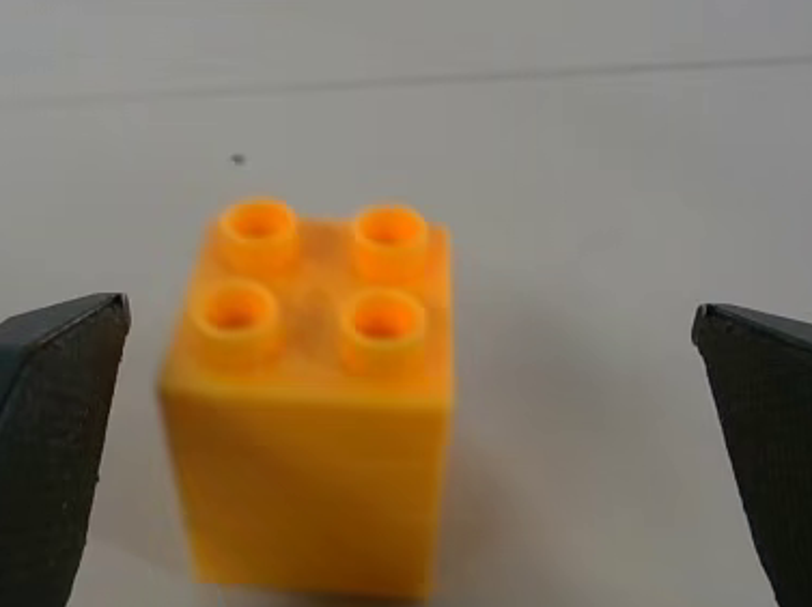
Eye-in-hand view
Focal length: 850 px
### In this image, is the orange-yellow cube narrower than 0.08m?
Yes

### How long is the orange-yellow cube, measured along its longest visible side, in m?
0.052

